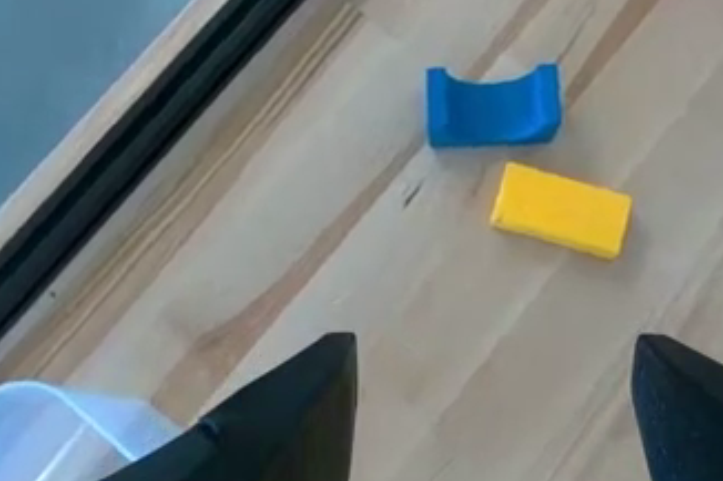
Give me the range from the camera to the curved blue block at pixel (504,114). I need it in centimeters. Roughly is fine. 35cm
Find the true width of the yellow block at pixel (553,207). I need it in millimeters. 31mm
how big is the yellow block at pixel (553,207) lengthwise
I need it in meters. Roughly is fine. 0.06m
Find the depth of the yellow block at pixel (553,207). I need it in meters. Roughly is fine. 0.33m
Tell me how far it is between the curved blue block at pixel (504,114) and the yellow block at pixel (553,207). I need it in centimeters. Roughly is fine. 5cm
